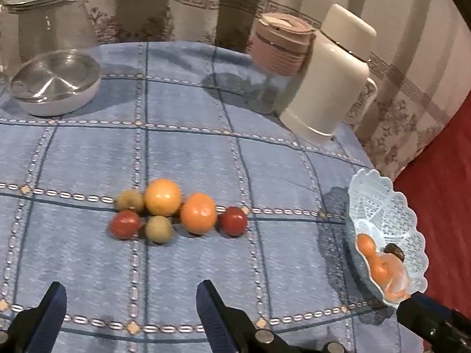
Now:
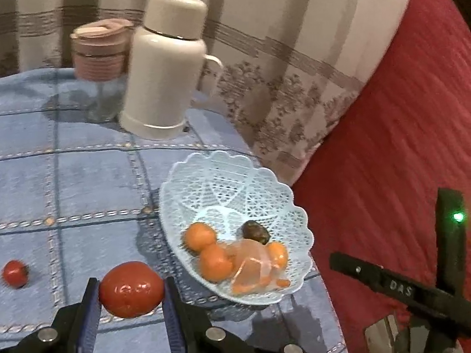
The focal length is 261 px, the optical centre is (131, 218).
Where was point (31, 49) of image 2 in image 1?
[192, 20]
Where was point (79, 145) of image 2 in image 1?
[255, 134]
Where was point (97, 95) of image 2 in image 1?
[262, 85]
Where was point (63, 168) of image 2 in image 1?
[246, 155]
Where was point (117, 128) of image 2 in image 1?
[279, 123]
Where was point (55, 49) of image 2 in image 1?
[215, 27]
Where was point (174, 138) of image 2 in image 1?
[325, 145]
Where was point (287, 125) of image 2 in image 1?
[388, 146]
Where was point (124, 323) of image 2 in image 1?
[312, 321]
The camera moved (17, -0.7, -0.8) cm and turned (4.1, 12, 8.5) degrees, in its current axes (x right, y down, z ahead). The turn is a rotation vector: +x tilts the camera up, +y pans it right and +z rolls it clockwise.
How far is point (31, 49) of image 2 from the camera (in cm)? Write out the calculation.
In image 1: (192, 20)
Lens distortion: too large to triangulate
Estimated depth ≈ 39.4 cm
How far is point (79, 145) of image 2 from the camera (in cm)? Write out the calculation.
In image 1: (255, 134)
Lens distortion: too large to triangulate
Estimated depth ≈ 39.2 cm
